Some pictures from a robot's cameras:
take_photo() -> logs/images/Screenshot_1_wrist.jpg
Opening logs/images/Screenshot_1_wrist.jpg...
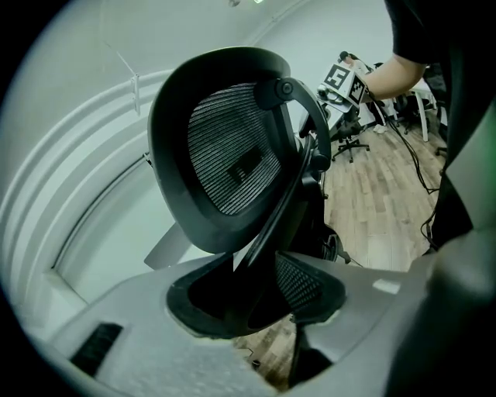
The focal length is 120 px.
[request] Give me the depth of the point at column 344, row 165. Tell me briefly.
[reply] I'd say 150.9 cm.
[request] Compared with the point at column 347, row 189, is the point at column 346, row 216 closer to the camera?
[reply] yep
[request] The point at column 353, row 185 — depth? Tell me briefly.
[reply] 117.8 cm, roughly.
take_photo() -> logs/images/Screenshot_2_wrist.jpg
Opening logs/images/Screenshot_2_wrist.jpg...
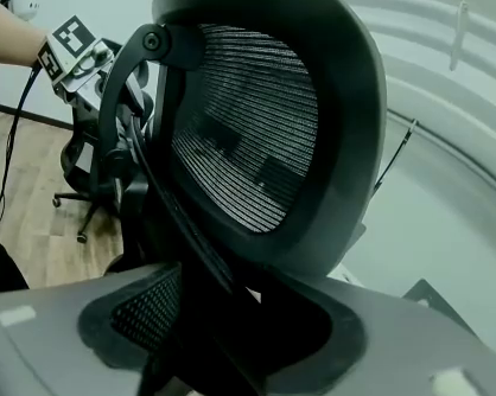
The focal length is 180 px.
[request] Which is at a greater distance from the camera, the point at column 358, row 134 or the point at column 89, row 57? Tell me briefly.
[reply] The point at column 89, row 57.
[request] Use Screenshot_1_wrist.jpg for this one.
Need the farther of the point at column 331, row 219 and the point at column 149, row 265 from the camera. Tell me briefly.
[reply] The point at column 331, row 219 lies farther out.
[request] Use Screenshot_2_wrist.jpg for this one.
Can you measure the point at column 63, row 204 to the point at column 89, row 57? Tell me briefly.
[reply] roughly 143.1 cm
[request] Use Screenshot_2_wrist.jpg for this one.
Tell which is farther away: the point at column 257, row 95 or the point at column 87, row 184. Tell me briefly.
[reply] The point at column 87, row 184 is farther.
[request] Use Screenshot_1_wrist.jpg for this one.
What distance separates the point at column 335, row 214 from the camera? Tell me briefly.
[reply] About 111.5 cm.
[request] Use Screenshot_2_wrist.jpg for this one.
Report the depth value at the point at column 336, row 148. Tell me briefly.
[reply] 7.7 cm, roughly.
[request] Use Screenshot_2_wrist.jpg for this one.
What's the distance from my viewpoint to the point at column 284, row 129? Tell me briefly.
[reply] Around 9.6 cm.
